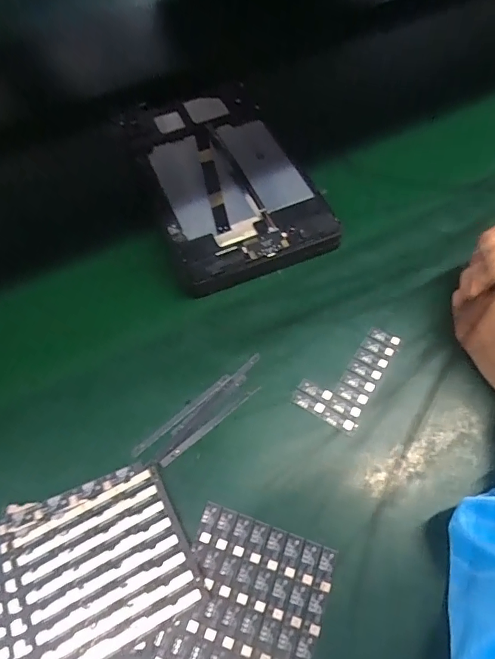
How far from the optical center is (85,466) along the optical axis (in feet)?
1.108

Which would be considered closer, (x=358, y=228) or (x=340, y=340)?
(x=340, y=340)

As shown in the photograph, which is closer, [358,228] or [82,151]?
[358,228]

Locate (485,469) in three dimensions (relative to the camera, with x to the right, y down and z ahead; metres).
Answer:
(0.171, 0.101, 0.320)

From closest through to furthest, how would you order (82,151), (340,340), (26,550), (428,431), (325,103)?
(26,550)
(428,431)
(340,340)
(82,151)
(325,103)

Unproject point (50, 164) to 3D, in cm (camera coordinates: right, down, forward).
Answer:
(-20.6, -17.4, 46.7)

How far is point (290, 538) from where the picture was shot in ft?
1.006

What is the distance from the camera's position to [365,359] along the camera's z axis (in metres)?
0.362

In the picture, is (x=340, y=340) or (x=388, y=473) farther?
(x=340, y=340)

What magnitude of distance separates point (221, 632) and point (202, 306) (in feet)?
0.794

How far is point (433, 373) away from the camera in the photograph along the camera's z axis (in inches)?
13.83

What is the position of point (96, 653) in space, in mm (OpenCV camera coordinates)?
(-93, 200, 274)

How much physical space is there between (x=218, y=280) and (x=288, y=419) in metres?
0.137

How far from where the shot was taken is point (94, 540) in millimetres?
304

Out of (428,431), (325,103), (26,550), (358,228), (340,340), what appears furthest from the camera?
(325,103)

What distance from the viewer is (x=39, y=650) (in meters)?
0.276

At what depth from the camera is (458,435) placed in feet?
1.088

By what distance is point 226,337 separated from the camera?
0.382 metres

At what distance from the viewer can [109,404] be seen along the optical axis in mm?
357

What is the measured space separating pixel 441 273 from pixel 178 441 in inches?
10.60

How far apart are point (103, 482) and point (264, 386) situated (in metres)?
0.139

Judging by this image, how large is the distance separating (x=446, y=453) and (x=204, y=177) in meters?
0.332

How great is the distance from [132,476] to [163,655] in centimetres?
11.2
